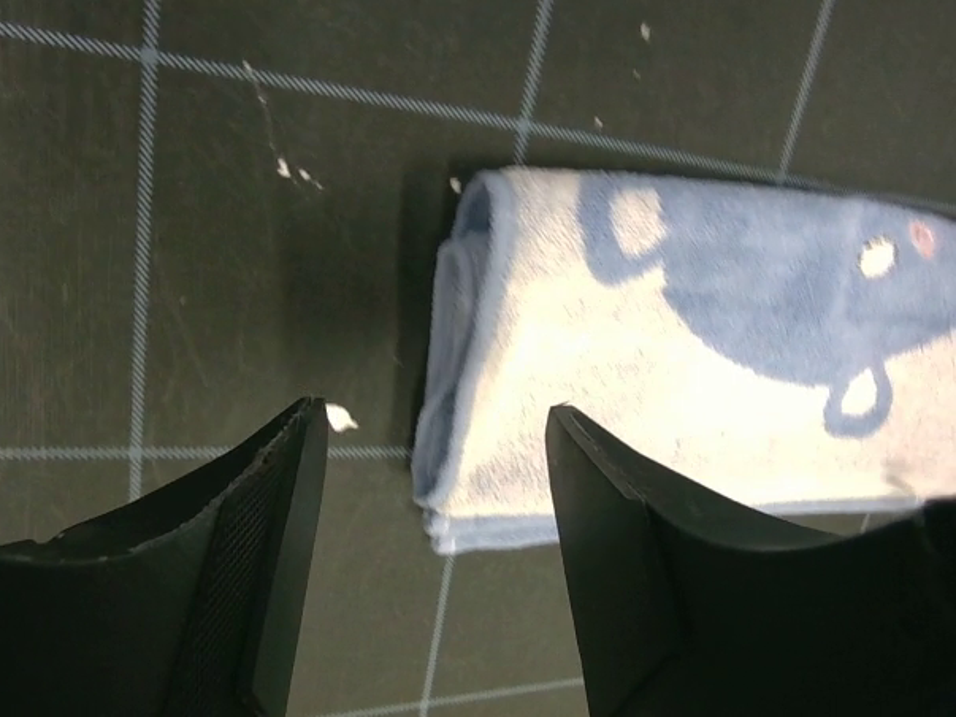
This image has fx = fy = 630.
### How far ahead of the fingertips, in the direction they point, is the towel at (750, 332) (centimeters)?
5.5 cm

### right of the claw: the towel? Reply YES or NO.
YES

